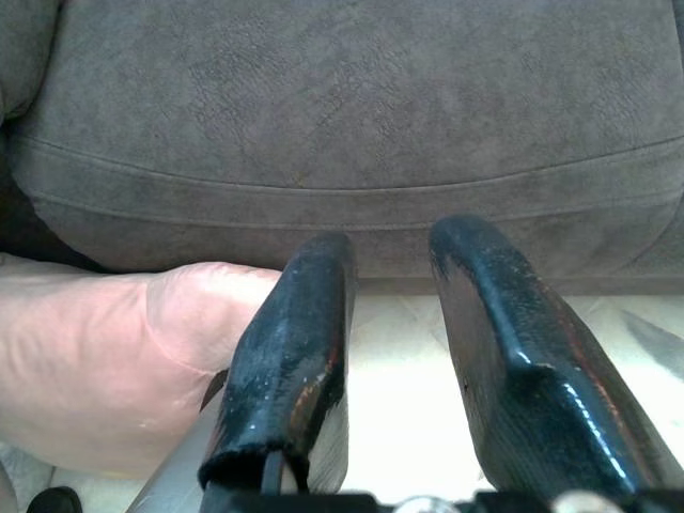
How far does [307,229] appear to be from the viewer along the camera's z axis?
0.34 m

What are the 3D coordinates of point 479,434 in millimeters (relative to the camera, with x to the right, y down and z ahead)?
(24, 33, 75)

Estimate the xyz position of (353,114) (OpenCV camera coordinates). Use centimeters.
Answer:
(0.9, -9.1, 29.5)

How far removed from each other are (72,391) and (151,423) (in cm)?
7.2

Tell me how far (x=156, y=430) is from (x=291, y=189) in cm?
26.4

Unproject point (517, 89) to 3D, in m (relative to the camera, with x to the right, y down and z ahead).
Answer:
(0.124, -0.111, 0.298)

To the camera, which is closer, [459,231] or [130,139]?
[459,231]

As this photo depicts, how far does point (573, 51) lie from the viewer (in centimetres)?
30.3

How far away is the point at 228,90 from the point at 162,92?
0.04m

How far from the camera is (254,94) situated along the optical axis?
11.53 inches

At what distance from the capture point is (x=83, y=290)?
374 mm

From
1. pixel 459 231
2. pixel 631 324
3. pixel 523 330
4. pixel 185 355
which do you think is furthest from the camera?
pixel 631 324

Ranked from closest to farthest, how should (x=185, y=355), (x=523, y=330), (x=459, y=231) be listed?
1. (x=523, y=330)
2. (x=459, y=231)
3. (x=185, y=355)

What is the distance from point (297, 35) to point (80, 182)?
0.609 ft

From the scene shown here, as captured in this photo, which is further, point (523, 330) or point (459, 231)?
point (459, 231)

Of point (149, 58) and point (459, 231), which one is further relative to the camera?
point (149, 58)

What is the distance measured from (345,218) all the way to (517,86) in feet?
0.51

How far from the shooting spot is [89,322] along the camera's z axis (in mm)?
361

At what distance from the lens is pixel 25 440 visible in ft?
1.41

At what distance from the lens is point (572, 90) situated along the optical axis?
30.1 centimetres

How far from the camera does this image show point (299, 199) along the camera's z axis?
0.32 meters

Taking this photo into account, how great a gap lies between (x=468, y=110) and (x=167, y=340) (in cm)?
29.7

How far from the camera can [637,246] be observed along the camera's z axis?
374mm
